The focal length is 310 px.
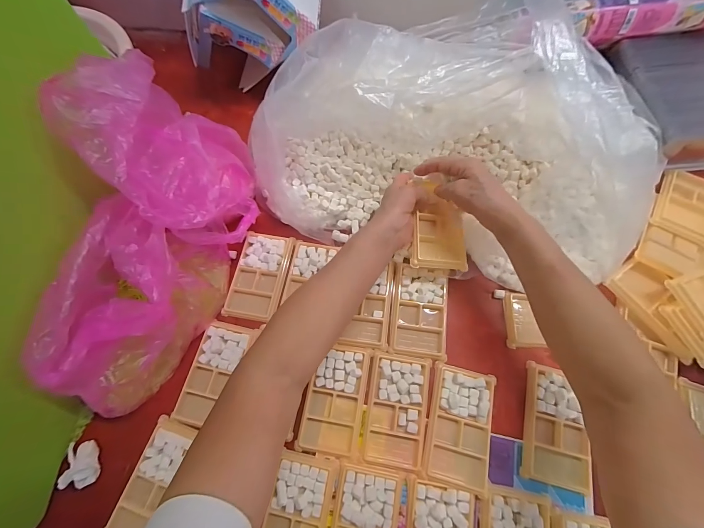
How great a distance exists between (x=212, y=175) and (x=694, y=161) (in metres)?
0.769

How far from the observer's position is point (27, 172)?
28.5cm

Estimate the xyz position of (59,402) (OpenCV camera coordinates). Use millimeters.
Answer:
(-355, 168, 375)

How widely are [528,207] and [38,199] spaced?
23.69 inches

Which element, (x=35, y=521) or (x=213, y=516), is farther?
(x=35, y=521)

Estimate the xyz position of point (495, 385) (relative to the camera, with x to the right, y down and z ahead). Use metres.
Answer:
(0.193, 0.162, 0.413)

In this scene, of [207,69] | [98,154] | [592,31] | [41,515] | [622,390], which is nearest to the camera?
[622,390]

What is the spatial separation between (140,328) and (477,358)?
44.0 centimetres

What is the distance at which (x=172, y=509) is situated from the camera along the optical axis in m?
0.196

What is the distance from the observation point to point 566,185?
46.1 cm

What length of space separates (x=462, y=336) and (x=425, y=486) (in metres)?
0.192

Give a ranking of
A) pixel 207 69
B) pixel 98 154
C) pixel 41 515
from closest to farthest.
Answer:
pixel 98 154, pixel 41 515, pixel 207 69

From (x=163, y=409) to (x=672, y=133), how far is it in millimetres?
831

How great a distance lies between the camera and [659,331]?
1.369 ft

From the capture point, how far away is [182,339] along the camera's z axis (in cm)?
42.9

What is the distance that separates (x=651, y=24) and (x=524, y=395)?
0.613 metres

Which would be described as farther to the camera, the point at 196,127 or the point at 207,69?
the point at 207,69

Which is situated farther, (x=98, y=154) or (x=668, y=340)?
(x=668, y=340)

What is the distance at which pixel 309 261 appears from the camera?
18.82 inches

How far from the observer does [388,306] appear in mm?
453

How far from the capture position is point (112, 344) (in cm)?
37.7

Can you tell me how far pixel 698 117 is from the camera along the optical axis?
51.0 cm

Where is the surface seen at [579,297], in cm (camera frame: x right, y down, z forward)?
(22.0, 3.3, 29.9)
